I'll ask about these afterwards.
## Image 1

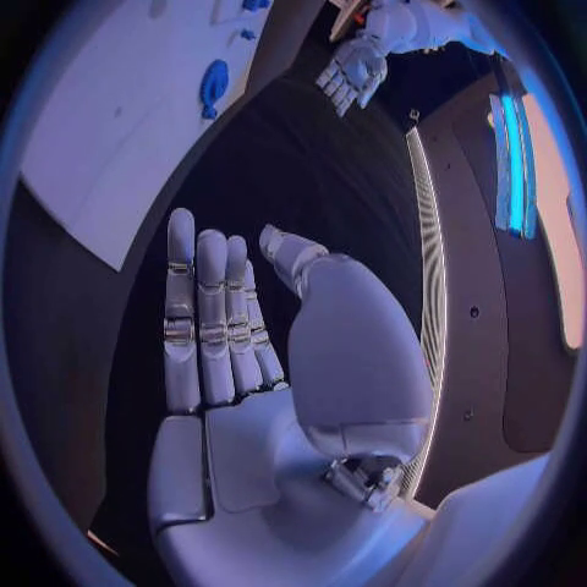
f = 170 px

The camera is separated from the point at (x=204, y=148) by 281 millimetres.
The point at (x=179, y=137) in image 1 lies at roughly 170 millimetres from the camera.
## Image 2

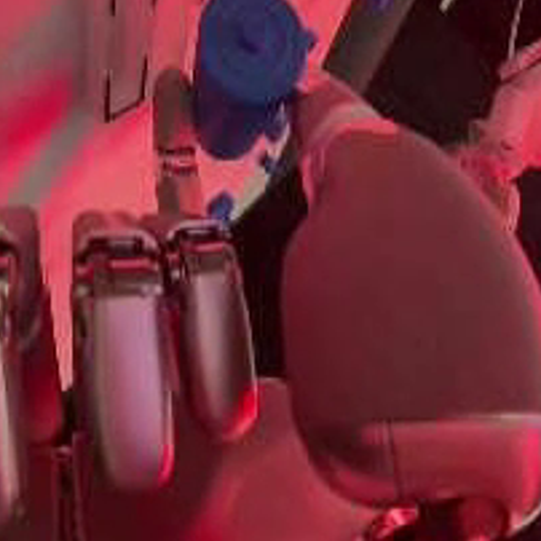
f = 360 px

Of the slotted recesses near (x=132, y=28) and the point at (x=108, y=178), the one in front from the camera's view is the slotted recesses near (x=132, y=28).
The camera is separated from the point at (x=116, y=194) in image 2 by 183 millimetres.
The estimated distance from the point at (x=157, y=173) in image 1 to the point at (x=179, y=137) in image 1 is 54 millimetres.
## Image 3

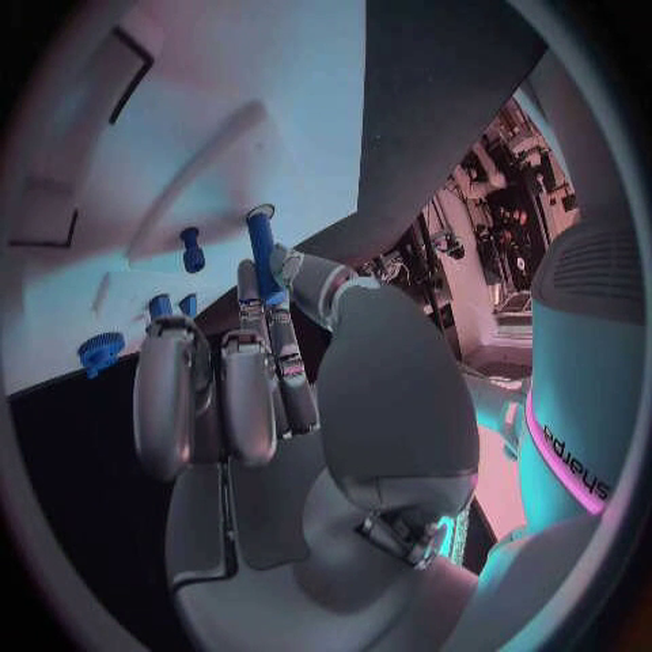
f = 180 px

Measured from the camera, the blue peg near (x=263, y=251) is 118 millimetres away.
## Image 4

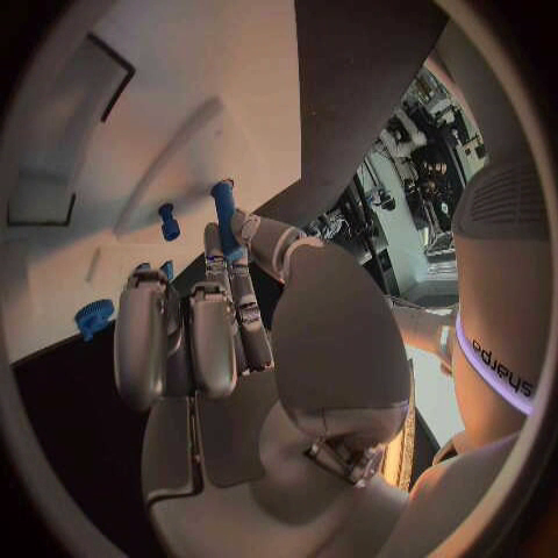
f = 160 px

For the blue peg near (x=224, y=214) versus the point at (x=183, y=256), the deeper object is the point at (x=183, y=256).
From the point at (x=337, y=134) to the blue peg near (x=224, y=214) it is 160 millimetres.
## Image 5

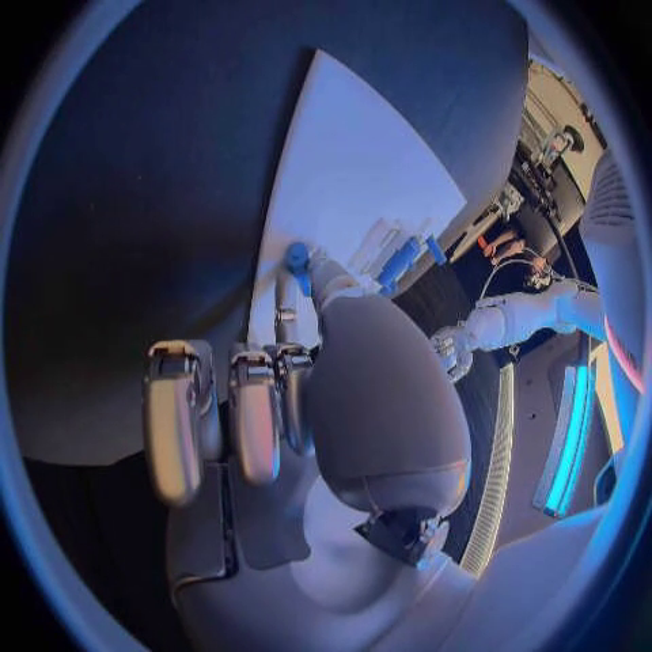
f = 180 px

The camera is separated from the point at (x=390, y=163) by 102 millimetres.
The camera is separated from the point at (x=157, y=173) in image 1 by 164 millimetres.
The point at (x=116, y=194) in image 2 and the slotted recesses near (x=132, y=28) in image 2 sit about 95 millimetres from each other.
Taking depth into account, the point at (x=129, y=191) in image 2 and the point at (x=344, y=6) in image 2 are 235 millimetres apart.
